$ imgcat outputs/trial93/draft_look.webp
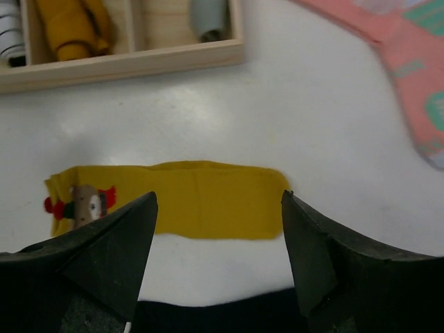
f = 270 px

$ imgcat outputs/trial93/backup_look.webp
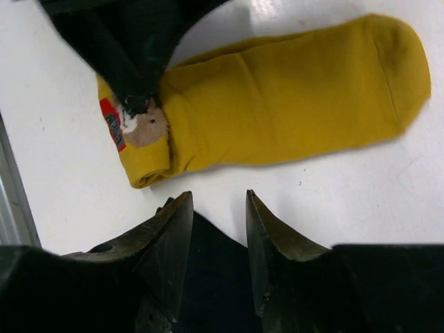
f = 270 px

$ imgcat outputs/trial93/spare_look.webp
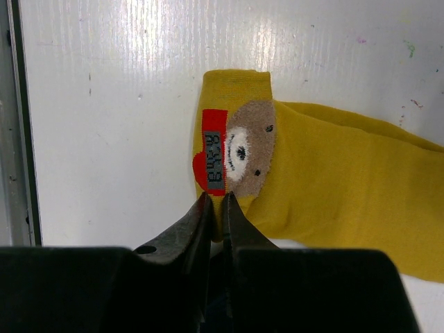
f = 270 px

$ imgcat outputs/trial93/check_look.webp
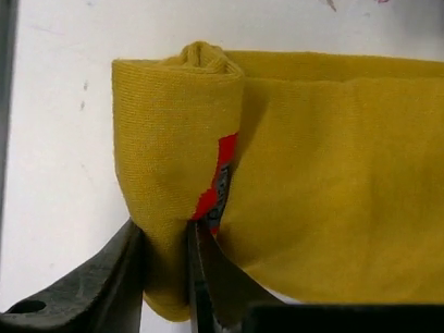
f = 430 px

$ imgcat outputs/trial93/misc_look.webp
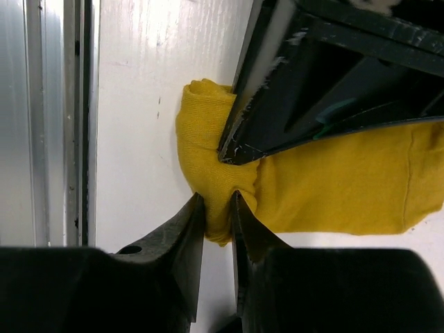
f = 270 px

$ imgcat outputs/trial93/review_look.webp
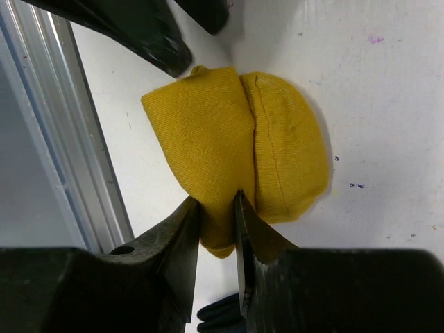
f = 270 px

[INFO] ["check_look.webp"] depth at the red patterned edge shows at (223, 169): 5 inches
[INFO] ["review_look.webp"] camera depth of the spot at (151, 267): 2 inches
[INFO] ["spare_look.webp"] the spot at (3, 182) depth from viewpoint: 6 inches
